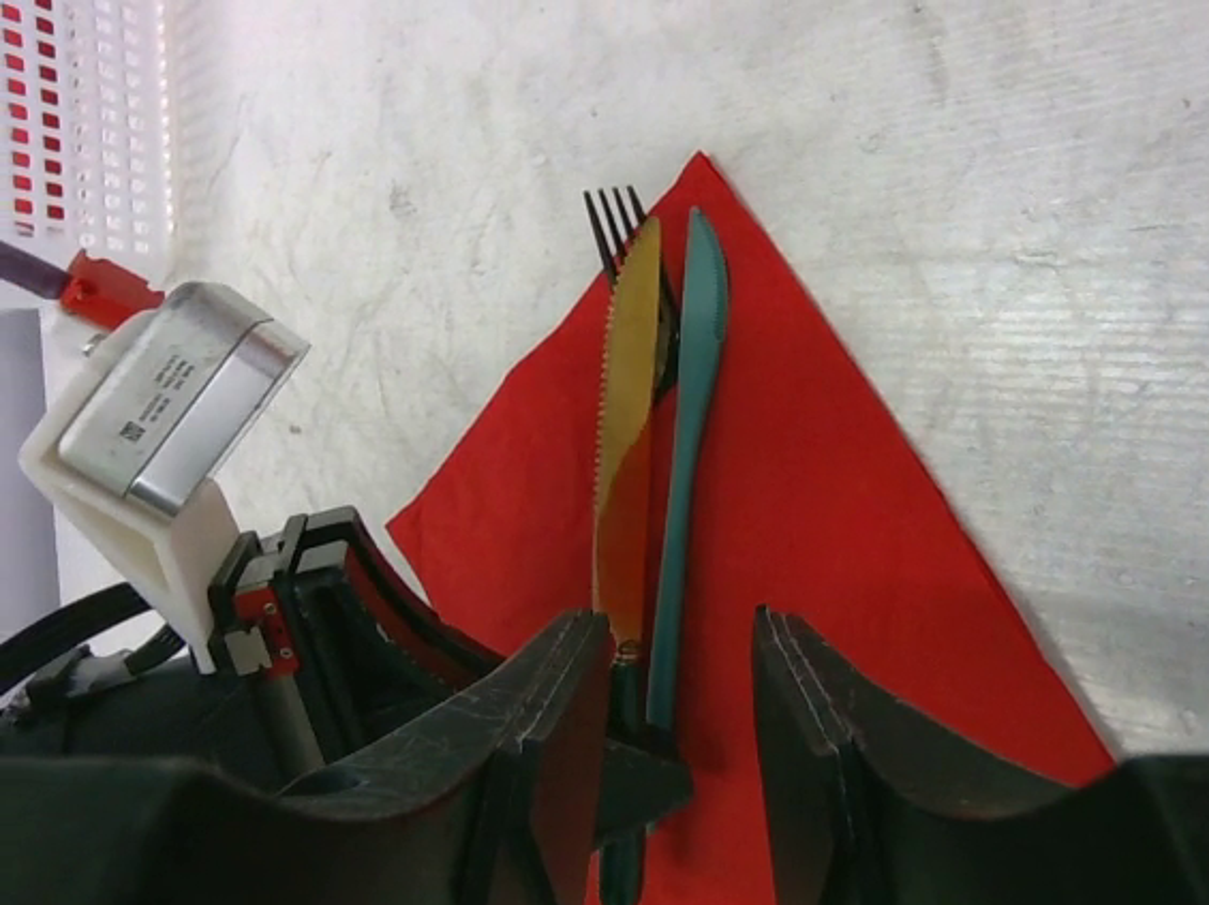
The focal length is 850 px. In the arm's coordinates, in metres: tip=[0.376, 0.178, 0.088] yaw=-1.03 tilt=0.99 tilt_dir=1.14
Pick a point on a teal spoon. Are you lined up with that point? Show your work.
Teal spoon: at (690, 386)
Spot straight below the gripper: (880, 558)
Error right in the image ≈ -0.058 m
Error up in the image ≈ 0.044 m
Image right, in the arm's axes = (cos(yaw), sin(yaw)) = (cos(-1.03), sin(-1.03)) = (0.515, -0.857)
Image up, in the arm's axes = (-sin(yaw), cos(yaw)) = (0.857, 0.515)
Move = error right × image right + error up × image up = -0.058 × (0.515, -0.857) + 0.044 × (0.857, 0.515) = (0.008, 0.072) m
New position = tip + move = (0.376, 0.178) + (0.008, 0.072) = (0.384, 0.250) m
Length of the move = √(0.008² + 0.072²) = 0.072 m
Lined up (within 0.02 m)? 0.072 ≥ 0.02, so no
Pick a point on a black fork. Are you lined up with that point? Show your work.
Black fork: at (613, 210)
Spot straight below the gripper: (880, 558)
Error right in the image ≈ -0.092 m
Error up in the image ≈ 0.100 m
Image right, in the arm's axes = (cos(yaw), sin(yaw)) = (cos(-1.03), sin(-1.03)) = (0.515, -0.857)
Image up, in the arm's axes = (-sin(yaw), cos(yaw)) = (0.857, 0.515)
Move = error right × image right + error up × image up = -0.092 × (0.515, -0.857) + 0.100 × (0.857, 0.515) = (0.038, 0.130) m
New position = tip + move = (0.376, 0.178) + (0.038, 0.130) = (0.414, 0.308) m
Length of the move = √(0.038² + 0.130²) = 0.135 m
Lined up (within 0.02 m)? 0.135 ≥ 0.02, so no
